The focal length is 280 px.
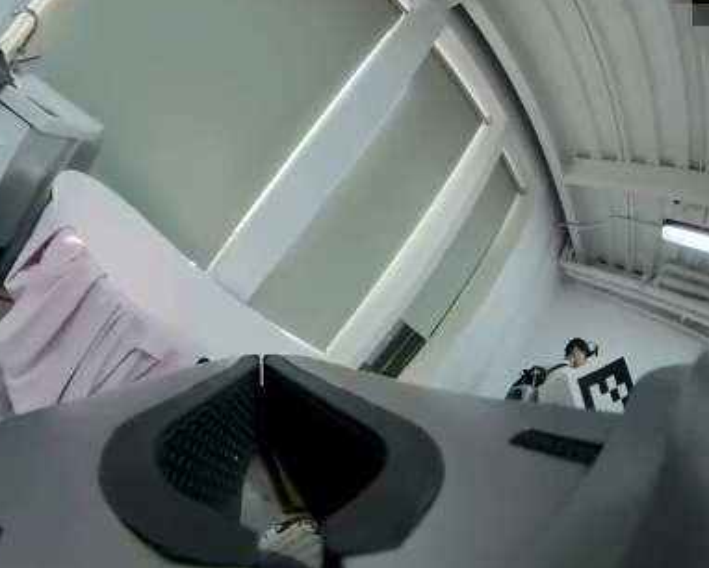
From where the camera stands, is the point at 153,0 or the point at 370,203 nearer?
the point at 153,0

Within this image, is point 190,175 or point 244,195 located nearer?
point 190,175

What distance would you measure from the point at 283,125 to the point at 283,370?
4.538 feet

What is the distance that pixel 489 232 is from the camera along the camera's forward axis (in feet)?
7.709

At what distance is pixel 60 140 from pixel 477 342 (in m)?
2.924

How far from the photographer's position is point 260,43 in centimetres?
95.7

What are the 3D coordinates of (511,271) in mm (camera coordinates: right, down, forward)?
(1310, -58, 2382)

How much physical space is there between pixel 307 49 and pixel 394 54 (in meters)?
0.484

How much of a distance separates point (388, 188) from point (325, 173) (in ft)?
1.687

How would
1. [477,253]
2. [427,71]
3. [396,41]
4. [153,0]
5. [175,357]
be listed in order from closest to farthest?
1. [175,357]
2. [153,0]
3. [396,41]
4. [427,71]
5. [477,253]

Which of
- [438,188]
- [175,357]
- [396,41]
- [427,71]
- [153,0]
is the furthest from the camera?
[438,188]

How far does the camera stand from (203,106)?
3.097 ft

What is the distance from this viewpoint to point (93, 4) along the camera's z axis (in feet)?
1.461

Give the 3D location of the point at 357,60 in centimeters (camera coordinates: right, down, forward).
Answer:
(9.6, -118.8, 125.3)

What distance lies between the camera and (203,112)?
37.62 inches

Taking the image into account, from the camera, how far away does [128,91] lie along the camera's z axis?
2.383 feet

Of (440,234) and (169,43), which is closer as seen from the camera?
(169,43)

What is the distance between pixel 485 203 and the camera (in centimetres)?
219.2

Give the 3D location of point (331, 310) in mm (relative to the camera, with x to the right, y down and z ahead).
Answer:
(-138, 168, 1774)

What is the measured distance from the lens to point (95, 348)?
402 mm

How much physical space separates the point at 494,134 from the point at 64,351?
2428mm

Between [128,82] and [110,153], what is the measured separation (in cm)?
33.4

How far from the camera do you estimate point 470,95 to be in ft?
5.649
